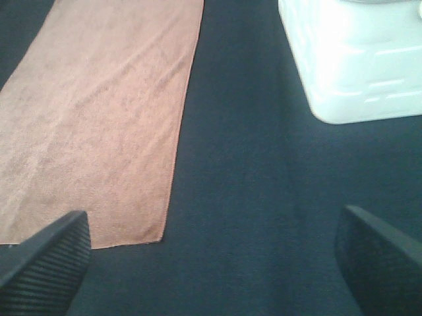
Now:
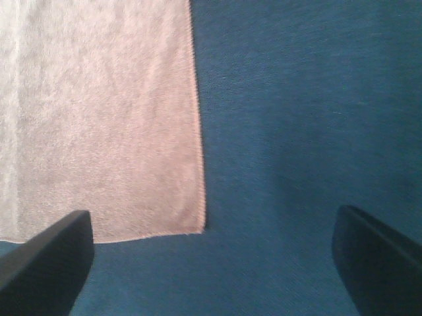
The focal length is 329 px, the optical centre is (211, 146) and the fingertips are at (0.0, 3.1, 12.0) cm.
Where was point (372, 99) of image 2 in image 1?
[271, 175]
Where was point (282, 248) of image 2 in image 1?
[210, 256]
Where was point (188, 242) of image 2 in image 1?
[146, 252]
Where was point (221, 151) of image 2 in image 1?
[182, 194]
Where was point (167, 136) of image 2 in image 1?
[150, 182]
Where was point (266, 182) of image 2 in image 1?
[208, 215]
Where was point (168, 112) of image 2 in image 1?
[154, 168]
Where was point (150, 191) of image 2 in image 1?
[127, 215]
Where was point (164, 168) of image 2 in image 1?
[141, 201]
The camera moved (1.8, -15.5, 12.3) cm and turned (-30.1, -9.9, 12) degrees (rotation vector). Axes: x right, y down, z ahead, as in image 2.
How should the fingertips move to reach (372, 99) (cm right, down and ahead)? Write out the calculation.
Match in image 1: (271, 175)
Lens distortion: small
Corrected for the turn = (271, 175) rotated by (30.1, 9.9, -12) degrees = (329, -34)
Shift in y = -34 - 99 = -133 px
Pixels from centre = -34 - 146 = -180 px
Depth = (focal length * move down - pixels from centre * move ahead) / shift = (329 * (-15.5) - (-180) * 12.3) / (-133) = (-5099.5 - (-2214)) / (-133) = -2885.5 / (-133) = 21.7 cm
Right of the camera = (x - centre x) * depth / focal length = (372 - 211) * 21.7 / 329 = 10.6 cm
Down from the camera = (y - centre y) * depth / focal length = (99 - 146) * 21.7 / 329 = -3.1 cm
Offset = (right, down, depth) - fingertips = (10.6, -3.1, 21.7) - (0.0, 3.1, 12.0) = (10.6, -6.2, 9.7) cm
Is that point where the fingertips would close? no
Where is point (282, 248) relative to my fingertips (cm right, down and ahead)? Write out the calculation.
Match in image 1: (210, 256)
Lens distortion: small
Corrected for the turn = (210, 256) rotated by (30.1, 9.9, -12) degrees = (272, 71)
Shift in y = 71 - 248 = -177 px
Pixels from centre = 71 - 146 = -75 px
Depth = (focal length * move down - pixels from centre * move ahead) / shift = (329 * (-15.5) - (-75) * 12.3) / (-177) = (-5099.5 - (-922.5)) / (-177) = -4177 / (-177) = 23.6 cm
Right of the camera = (x - centre x) * depth / focal length = (282 - 211) * 23.6 / 329 = 5.1 cm
Down from the camera = (y - centre y) * depth / focal length = (248 - 146) * 23.6 / 329 = 7.3 cm
Offset = (right, down, depth) - fingertips = (5.1, 7.3, 23.6) - (0.0, 3.1, 12.0) = (5.1, 4.2, 11.6) cm
Is that point where the fingertips would close? no
